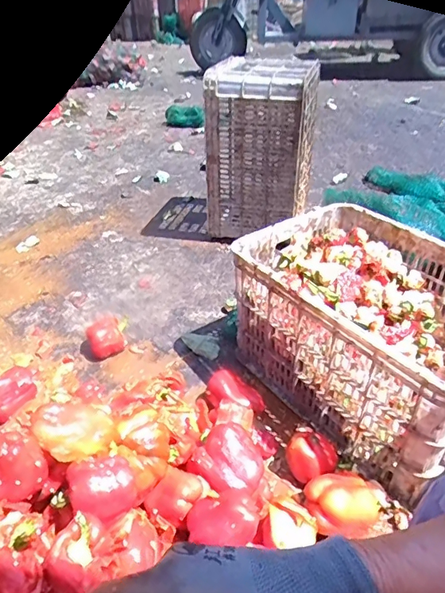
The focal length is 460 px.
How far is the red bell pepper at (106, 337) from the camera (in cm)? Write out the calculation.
Edge pixels: (105, 314), (105, 359)
Real size ~ 10.8 cm
Size in the image = 359 - 314 = 45 px
Depth = focal length * real size / size in the image = 460 * 10.8 / 45 = 110.4 cm
